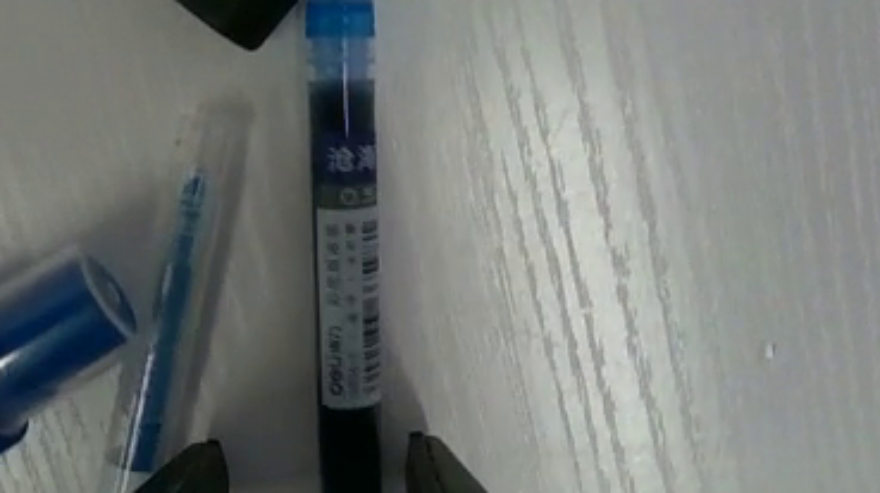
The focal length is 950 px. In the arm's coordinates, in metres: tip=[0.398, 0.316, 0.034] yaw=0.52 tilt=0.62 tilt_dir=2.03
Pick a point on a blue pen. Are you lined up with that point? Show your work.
Blue pen: at (339, 20)
Going straight down, the gripper lands at: (314, 457)
Error right in the picture ≈ 0.005 m
Error up in the picture ≈ 0.065 m
Picture right, in the arm's axes = (cos(yaw), sin(yaw)) = (cos(0.52), sin(0.52)) = (0.868, 0.497)
Picture up, in the arm's axes = (-sin(yaw), cos(yaw)) = (-0.497, 0.868)
Move = error right × picture right + error up × picture up = 0.005 × (0.868, 0.497) + 0.065 × (-0.497, 0.868) = (-0.028, 0.059) m
Goal = tip + move = (0.398, 0.316) + (-0.028, 0.059) = (0.370, 0.375) m
Distance to move = √((-0.028)² + 0.059²) = 0.065 m
Lined up (within 0.02 m)? 0.065 ≥ 0.02, so no
